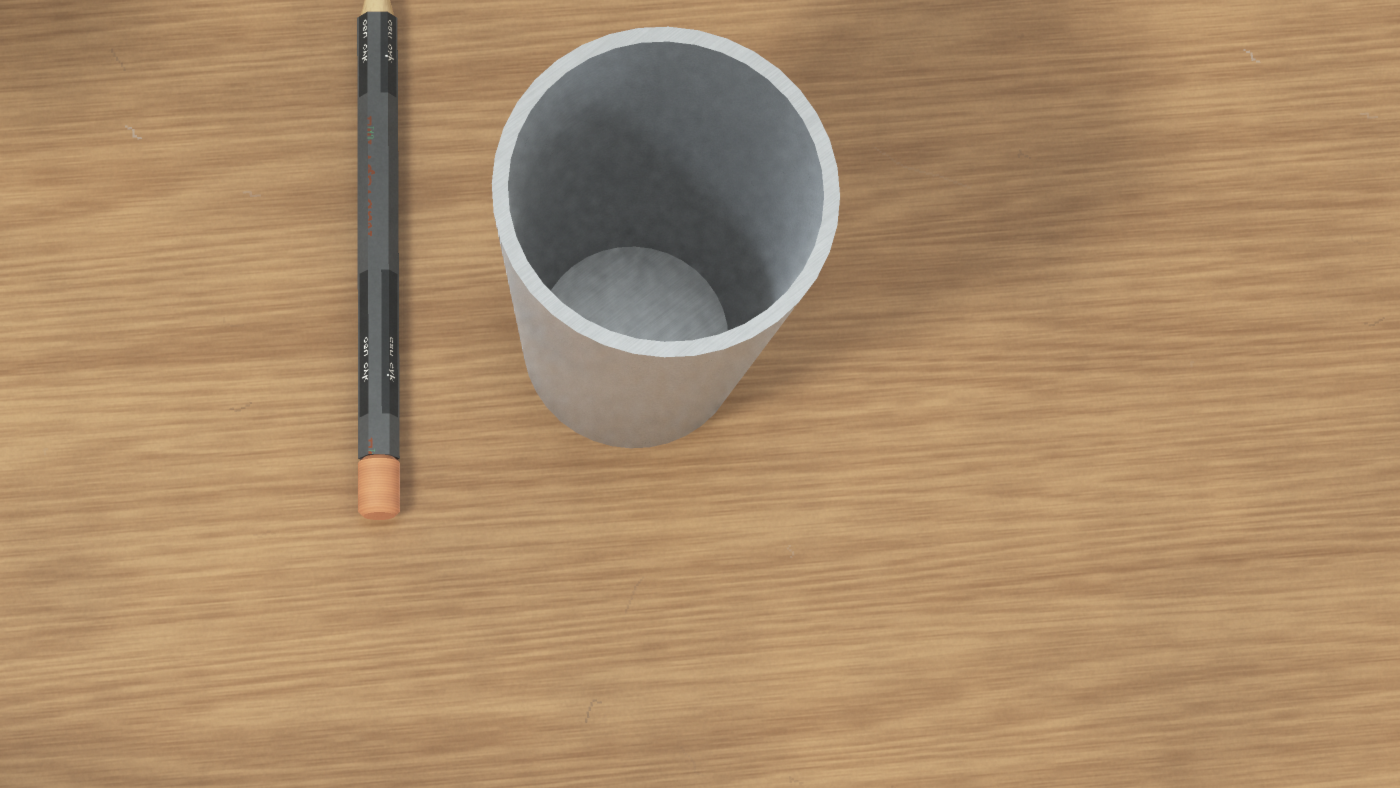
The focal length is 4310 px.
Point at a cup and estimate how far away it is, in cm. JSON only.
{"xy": [658, 226], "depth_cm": 89.2}
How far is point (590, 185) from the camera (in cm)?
86.7
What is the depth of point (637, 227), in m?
0.893
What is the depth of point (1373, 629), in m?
0.896
